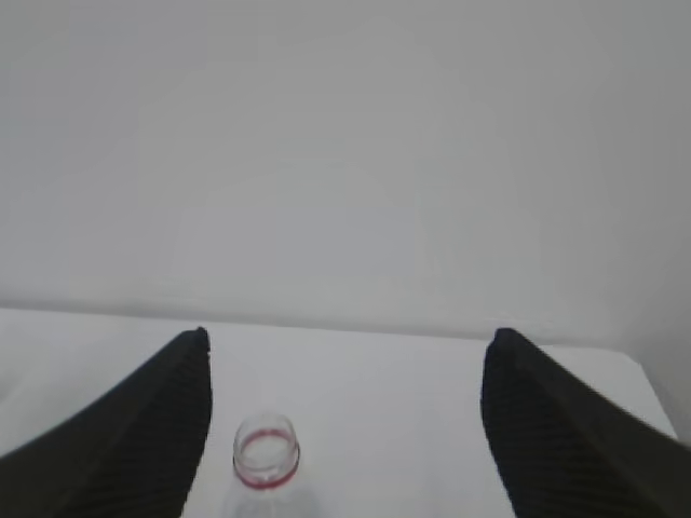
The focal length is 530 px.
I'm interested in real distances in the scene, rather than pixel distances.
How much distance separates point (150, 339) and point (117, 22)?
0.353 m

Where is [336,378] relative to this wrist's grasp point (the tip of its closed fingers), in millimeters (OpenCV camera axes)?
(-12, 127, 460)

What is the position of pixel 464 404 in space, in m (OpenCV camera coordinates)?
(0.120, 0.170, 0.549)

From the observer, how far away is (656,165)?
0.511 metres

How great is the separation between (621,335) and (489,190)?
24.7 centimetres

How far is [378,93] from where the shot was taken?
0.505 meters

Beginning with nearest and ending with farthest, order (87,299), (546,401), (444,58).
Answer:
(546,401) < (444,58) < (87,299)

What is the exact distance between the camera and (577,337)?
2.063ft

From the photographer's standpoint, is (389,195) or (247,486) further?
(389,195)

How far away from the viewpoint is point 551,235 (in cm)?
56.3

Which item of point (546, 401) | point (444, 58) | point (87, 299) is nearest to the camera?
point (546, 401)

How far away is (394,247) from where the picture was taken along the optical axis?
59.3 cm

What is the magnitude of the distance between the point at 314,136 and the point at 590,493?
48.7 centimetres

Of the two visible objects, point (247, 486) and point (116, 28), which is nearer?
point (247, 486)

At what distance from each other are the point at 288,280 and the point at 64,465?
0.564 meters

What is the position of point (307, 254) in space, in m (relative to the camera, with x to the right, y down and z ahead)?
(-0.047, 0.017, 0.610)

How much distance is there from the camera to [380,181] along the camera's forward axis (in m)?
0.553

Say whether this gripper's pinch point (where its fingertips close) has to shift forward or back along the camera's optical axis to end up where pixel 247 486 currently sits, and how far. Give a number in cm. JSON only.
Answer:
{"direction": "forward", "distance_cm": 12.7}

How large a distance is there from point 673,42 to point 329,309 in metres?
0.437

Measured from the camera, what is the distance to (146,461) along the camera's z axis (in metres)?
0.087

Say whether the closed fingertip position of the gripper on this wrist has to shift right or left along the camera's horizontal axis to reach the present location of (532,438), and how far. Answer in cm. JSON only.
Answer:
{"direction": "right", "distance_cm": 3.3}

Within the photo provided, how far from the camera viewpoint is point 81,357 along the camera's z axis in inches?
24.08

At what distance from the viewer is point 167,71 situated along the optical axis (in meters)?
0.516

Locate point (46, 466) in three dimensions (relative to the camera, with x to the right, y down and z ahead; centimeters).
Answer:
(-3.9, 3.0, 7.0)

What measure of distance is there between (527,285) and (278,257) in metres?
0.286

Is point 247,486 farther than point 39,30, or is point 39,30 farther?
point 39,30

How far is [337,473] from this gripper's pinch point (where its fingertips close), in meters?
0.404
